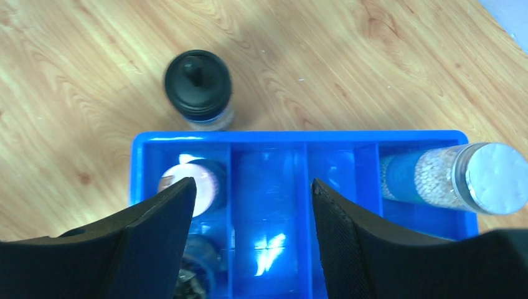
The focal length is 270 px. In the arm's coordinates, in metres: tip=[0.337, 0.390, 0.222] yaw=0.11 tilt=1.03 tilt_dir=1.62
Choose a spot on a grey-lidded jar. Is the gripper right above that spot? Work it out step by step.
Grey-lidded jar: pixel (466, 177)
Where the gripper would land: (242, 187)
Offset right in the picture ≈ 0.169 m
Offset up in the picture ≈ 0.007 m
Picture right, in the arm's axes = (cos(yaw), sin(yaw)) = (cos(0.11), sin(0.11)) = (0.994, 0.110)
Picture up, in the arm's axes = (-sin(yaw), cos(yaw)) = (-0.110, 0.994)
Move = offset right × picture right + offset up × picture up = 0.169 × (0.994, 0.110) + 0.007 × (-0.110, 0.994) = (0.167, 0.026) m
Target = tip + move = (0.337, 0.390) + (0.167, 0.026) = (0.504, 0.416) m
Distance to move = √(0.167² + 0.026²) = 0.169 m
Lined up (within 0.02 m)? 0.169 ≥ 0.02, so no
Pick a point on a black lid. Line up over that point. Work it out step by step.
Black lid: pixel (197, 75)
Where the gripper would land: (242, 187)
Offset right in the picture ≈ -0.041 m
Offset up in the picture ≈ 0.089 m
Picture right, in the arm's axes = (cos(yaw), sin(yaw)) = (cos(0.11), sin(0.11)) = (0.994, 0.110)
Picture up, in the arm's axes = (-sin(yaw), cos(yaw)) = (-0.110, 0.994)
Move = offset right × picture right + offset up × picture up = -0.041 × (0.994, 0.110) + 0.089 × (-0.110, 0.994) = (-0.051, 0.084) m
Target = tip + move = (0.337, 0.390) + (-0.051, 0.084) = (0.286, 0.474) m
Distance to move = √((-0.051)² + 0.084²) = 0.098 m
Already lined up (within 0.02 m)? 0.098 ≥ 0.02, so no
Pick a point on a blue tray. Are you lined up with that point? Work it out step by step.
Blue tray: pixel (261, 230)
Where the gripper would land: (242, 187)
Offset right in the picture ≈ 0.024 m
Offset up in the picture ≈ -0.053 m
Picture right, in the arm's axes = (cos(yaw), sin(yaw)) = (cos(0.11), sin(0.11)) = (0.994, 0.110)
Picture up, in the arm's axes = (-sin(yaw), cos(yaw)) = (-0.110, 0.994)
Move = offset right × picture right + offset up × picture up = 0.024 × (0.994, 0.110) + (-0.053) × (-0.110, 0.994) = (0.030, -0.050) m
Target = tip + move = (0.337, 0.390) + (0.030, -0.050) = (0.367, 0.340) m
Distance to move = √(0.030² + (-0.050)²) = 0.058 m
Lined up (within 0.02 m)? 0.058 ≥ 0.02, so no
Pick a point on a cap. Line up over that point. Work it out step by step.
Cap: pixel (497, 165)
Where the gripper would land: (242, 187)
Offset right in the picture ≈ 0.195 m
Offset up in the picture ≈ 0.017 m
Picture right, in the arm's axes = (cos(yaw), sin(yaw)) = (cos(0.11), sin(0.11)) = (0.994, 0.110)
Picture up, in the arm's axes = (-sin(yaw), cos(yaw)) = (-0.110, 0.994)
Move = offset right × picture right + offset up × picture up = 0.195 × (0.994, 0.110) + 0.017 × (-0.110, 0.994) = (0.192, 0.038) m
Target = tip + move = (0.337, 0.390) + (0.192, 0.038) = (0.529, 0.428) m
Distance to move = √(0.192² + 0.038²) = 0.196 m
Already lined up (within 0.02 m)? 0.196 ≥ 0.02, so no
